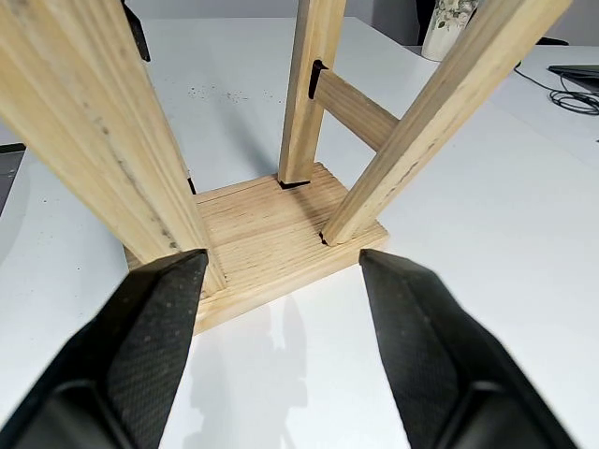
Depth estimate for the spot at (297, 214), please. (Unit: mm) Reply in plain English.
The spot at (297, 214) sits 272 millimetres from the camera.
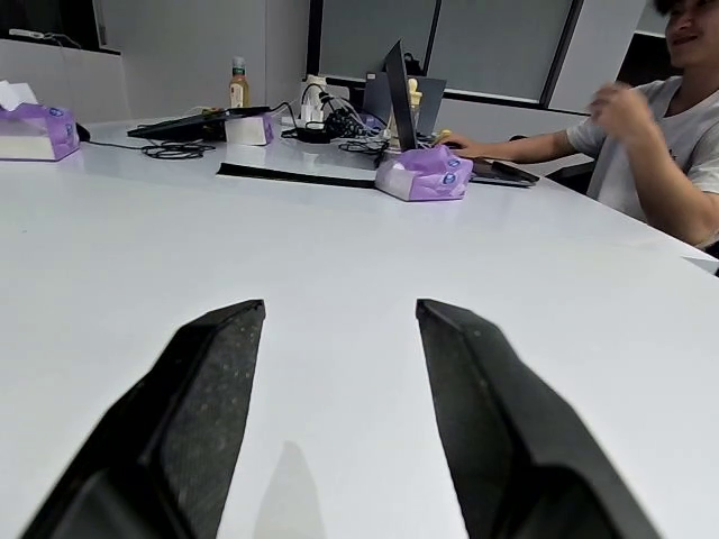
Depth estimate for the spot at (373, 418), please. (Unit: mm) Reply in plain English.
The spot at (373, 418) sits 148 millimetres from the camera.
